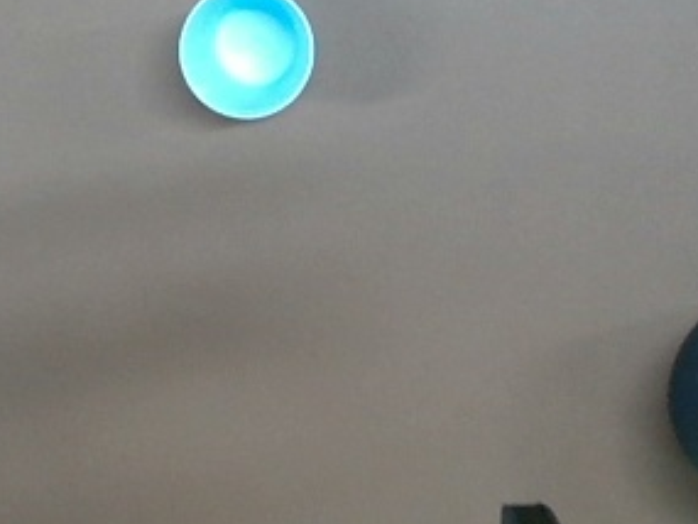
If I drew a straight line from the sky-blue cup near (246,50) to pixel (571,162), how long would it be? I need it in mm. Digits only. 227
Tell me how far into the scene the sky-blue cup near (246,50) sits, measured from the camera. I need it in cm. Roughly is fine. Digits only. 58
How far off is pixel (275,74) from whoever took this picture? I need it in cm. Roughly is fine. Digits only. 58
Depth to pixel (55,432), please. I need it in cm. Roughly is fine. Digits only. 67
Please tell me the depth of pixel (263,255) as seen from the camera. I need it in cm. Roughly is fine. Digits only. 64
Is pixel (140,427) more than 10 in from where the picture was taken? yes
